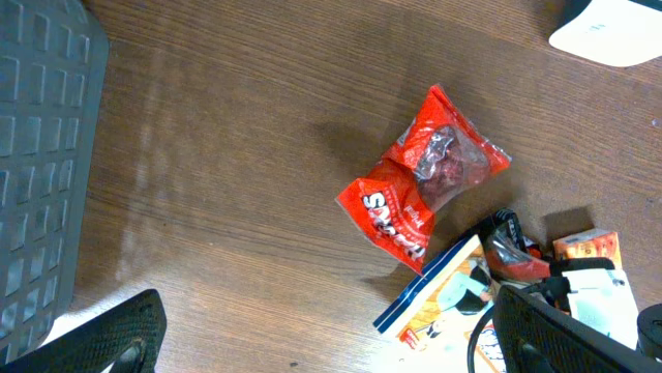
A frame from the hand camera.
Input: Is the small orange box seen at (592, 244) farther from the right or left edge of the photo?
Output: Left.
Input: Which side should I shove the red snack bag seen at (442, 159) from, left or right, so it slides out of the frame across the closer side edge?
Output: Left.
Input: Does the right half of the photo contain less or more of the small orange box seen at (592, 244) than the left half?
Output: More.
